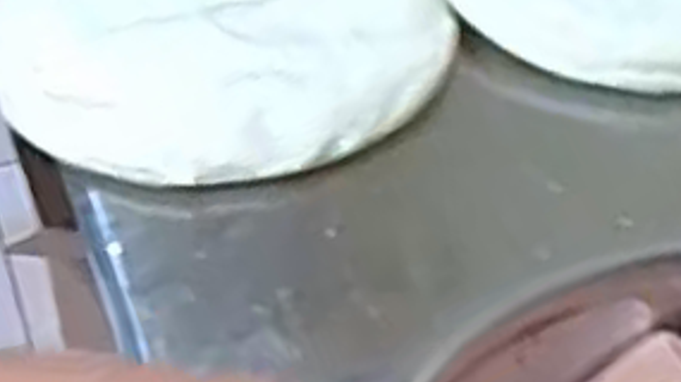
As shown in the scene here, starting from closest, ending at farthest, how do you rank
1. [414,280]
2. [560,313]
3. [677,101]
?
[560,313]
[414,280]
[677,101]

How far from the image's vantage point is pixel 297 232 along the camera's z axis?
1.827ft

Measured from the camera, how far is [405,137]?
1.956 feet

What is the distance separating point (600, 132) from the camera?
0.60 meters

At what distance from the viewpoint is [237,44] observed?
622mm

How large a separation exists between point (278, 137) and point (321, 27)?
0.218 ft

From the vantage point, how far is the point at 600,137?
600mm

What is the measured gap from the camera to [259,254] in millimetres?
554

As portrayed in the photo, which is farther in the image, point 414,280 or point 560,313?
point 414,280

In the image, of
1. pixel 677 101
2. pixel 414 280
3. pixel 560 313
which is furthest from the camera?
pixel 677 101

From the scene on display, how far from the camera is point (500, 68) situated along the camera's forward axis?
2.054 ft

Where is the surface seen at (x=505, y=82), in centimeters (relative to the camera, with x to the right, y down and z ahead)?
(7.0, -4.6, 62.1)

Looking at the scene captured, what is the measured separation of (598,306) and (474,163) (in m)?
0.11

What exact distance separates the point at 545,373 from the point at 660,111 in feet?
0.60

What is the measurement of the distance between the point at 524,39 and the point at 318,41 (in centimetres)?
8.9

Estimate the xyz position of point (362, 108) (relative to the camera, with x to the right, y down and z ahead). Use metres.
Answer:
(0.009, -0.033, 0.588)

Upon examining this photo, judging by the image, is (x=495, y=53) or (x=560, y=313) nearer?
(x=560, y=313)

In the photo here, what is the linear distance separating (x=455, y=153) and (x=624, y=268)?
127mm

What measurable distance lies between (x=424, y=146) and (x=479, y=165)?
25mm

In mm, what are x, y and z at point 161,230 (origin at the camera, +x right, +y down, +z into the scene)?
(-71, 16, 575)

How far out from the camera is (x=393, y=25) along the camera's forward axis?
0.62m

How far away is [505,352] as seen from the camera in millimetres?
475
